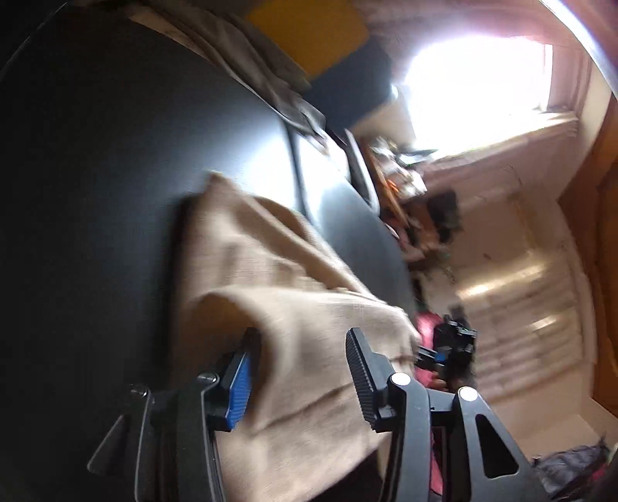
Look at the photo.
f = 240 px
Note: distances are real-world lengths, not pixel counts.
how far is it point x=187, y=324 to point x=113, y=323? Estimated: 4.9 centimetres.
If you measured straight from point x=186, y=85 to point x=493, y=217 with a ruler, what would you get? Estimated: 368.9 centimetres.
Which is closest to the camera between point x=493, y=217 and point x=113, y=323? Should be point x=113, y=323.
